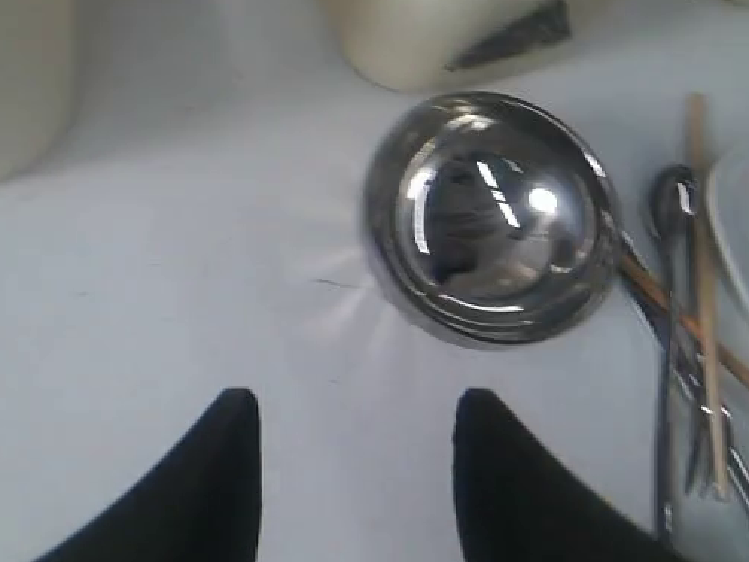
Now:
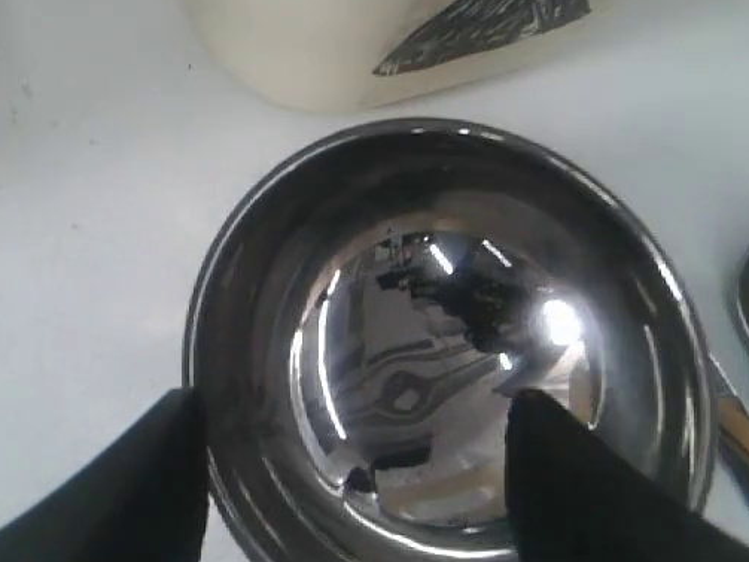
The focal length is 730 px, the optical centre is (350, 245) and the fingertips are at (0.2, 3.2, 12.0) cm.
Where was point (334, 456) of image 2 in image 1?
[427, 264]
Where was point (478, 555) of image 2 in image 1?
[500, 309]
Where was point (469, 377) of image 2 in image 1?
[495, 229]
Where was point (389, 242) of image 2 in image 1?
[457, 158]
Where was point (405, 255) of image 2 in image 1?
[465, 166]
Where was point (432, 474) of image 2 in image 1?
[476, 275]
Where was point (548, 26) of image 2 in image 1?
[547, 44]
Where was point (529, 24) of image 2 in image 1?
[535, 43]
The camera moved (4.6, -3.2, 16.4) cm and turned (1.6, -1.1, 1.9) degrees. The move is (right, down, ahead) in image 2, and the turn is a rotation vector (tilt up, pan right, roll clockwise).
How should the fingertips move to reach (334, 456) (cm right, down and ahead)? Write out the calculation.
Same point in image 1: (427, 264)
Lens distortion: small
With the camera's turn undone = (427, 264) rotated by (-1.6, 1.1, -1.9) degrees = (442, 282)
Disparity in y = 282 − 456 = -174 px
Pixels from centre = 282 − 245 = 37 px
Depth = (focal length × move down − pixels from centre × move ahead) / disparity = (730 × (-3.2) − 37 × 16.4) / (-174) = (-2336 − 606.8) / (-174) = -2942.8 / (-174) = 16.9 cm
Right of the camera = (x − centre x) × depth / focal length = (334 − 350) × 16.9 / 730 = -0.4 cm
Down from the camera = (y − centre y) × depth / focal length = (456 − 245) × 16.9 / 730 = 4.9 cm
From the fingertips = (right, down, depth) − fingertips = (-0.4, 4.9, 16.9) − (0.2, 3.2, 12.0) = (-0.6, 1.7, 4.9) cm
Between the fingers? no
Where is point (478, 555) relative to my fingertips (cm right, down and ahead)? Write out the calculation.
Same point in image 1: (500, 309)
Lens distortion: small
With the camera's turn undone = (500, 309) rotated by (-1.6, 1.1, -1.9) degrees = (517, 325)
Disparity in y = 325 − 555 = -230 px
Pixels from centre = 325 − 245 = 80 px
Depth = (focal length × move down − pixels from centre × move ahead) / disparity = (730 × (-3.2) − 80 × 16.4) / (-230) = (-2336 − 1312) / (-230) = -3648 / (-230) = 15.9 cm
Right of the camera = (x − centre x) × depth / focal length = (478 − 350) × 15.9 / 730 = 2.8 cm
Down from the camera = (y − centre y) × depth / focal length = (555 − 245) × 15.9 / 730 = 6.8 cm
From the fingertips = (right, down, depth) − fingertips = (2.8, 6.8, 15.9) − (0.2, 3.2, 12.0) = (2.6, 3.6, 3.9) cm
Between the fingers? no
